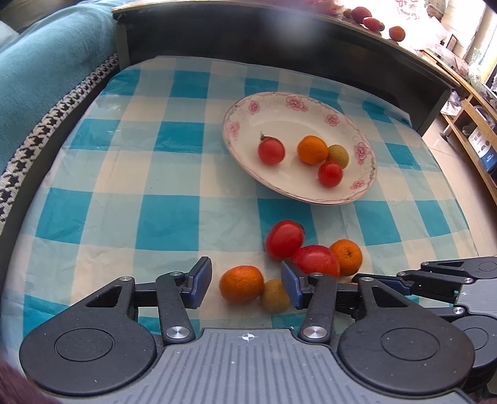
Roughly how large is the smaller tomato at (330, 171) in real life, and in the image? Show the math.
True size ≈ 2.7 cm
Opposite edges: (330, 161), (330, 187)
Size in the image = 187 - 161 = 26 px
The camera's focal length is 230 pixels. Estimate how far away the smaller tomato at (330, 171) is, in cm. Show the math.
Depth = focal length * true size / size in the image = 230 * 2.7 / 26 = 23.9 cm
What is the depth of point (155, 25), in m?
0.234
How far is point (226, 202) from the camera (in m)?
0.220
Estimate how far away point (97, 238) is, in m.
0.173
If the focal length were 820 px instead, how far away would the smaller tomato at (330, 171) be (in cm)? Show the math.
Depth = focal length * true size / size in the image = 820 * 2.7 / 26 = 85.2 cm
